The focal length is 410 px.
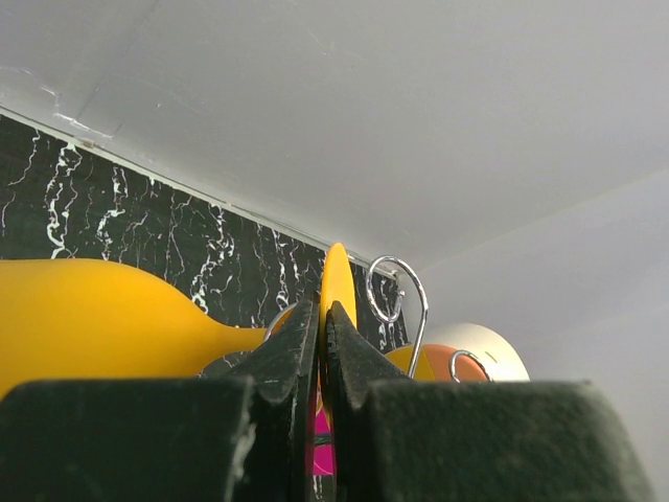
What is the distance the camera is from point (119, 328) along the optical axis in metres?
0.153

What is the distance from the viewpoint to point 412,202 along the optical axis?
0.779 meters

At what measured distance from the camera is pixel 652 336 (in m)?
0.663

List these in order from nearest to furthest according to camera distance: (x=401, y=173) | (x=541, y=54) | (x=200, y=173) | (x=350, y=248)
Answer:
1. (x=541, y=54)
2. (x=200, y=173)
3. (x=401, y=173)
4. (x=350, y=248)

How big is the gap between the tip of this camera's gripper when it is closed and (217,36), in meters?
0.411

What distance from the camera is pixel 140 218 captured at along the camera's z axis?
0.534 m

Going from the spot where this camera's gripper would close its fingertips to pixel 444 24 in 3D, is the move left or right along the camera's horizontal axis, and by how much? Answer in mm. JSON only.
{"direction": "right", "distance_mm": 139}

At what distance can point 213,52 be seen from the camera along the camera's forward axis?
1.520 feet

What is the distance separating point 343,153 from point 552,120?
327mm

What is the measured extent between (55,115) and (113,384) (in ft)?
1.913

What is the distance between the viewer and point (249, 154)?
60.8 centimetres

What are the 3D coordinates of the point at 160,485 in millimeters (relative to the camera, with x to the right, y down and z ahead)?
(-12, 17, 29)

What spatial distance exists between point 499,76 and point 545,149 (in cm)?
20.0

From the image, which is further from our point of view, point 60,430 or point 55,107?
point 55,107

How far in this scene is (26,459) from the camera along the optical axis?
1.18 inches

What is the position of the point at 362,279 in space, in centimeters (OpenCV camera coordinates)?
(7.6, 5.6, 88.8)

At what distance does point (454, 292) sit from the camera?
0.952 meters

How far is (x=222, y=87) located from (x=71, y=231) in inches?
9.64

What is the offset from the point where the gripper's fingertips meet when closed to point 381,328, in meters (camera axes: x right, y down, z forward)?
(0.115, 0.139, 0.711)

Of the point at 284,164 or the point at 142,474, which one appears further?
the point at 284,164

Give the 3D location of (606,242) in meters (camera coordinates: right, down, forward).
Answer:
(0.522, -0.022, 0.755)

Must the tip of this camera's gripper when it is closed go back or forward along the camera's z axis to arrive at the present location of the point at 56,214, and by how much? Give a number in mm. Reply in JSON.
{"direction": "forward", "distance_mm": 303}

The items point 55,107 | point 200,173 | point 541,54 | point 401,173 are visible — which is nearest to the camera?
point 55,107

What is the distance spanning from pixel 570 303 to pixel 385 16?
0.621 meters

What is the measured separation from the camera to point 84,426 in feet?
0.103

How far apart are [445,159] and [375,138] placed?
14.0cm

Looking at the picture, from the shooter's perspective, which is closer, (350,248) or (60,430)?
(60,430)
